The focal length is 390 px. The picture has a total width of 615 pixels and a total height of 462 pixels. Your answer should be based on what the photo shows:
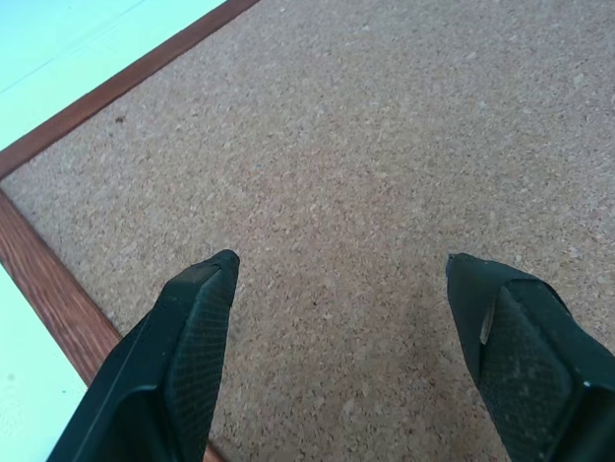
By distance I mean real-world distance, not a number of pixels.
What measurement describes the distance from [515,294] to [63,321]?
136mm

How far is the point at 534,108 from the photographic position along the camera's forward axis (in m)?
0.157

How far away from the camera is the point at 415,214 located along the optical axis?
140 mm

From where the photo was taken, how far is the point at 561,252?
0.126 m

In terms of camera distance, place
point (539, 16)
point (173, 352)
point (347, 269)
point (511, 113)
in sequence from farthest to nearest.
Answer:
point (539, 16) → point (511, 113) → point (347, 269) → point (173, 352)

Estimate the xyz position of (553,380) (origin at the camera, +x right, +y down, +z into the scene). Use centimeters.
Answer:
(3.9, 2.4, 6.0)

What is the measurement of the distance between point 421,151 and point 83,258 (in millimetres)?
134

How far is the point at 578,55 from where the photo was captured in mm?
169

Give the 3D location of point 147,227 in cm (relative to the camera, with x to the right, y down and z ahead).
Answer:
(-6.0, -0.1, 14.5)

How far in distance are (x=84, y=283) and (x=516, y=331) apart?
13.5cm

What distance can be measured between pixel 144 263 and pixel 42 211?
5.5 cm

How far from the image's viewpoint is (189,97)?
180mm

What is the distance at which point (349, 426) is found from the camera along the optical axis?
0.357 ft

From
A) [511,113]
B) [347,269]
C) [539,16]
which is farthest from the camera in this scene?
[539,16]

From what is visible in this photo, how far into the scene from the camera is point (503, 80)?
0.543ft

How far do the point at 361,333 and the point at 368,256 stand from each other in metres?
0.026

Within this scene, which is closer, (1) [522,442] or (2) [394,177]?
(1) [522,442]

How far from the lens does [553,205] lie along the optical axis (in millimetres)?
135

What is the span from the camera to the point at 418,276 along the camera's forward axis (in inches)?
5.00

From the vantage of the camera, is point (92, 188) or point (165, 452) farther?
point (92, 188)

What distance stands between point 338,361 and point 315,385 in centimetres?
1.0

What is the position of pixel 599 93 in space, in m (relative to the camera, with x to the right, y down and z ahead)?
(0.121, -0.057, 0.157)

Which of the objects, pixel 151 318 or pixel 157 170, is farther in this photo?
pixel 157 170
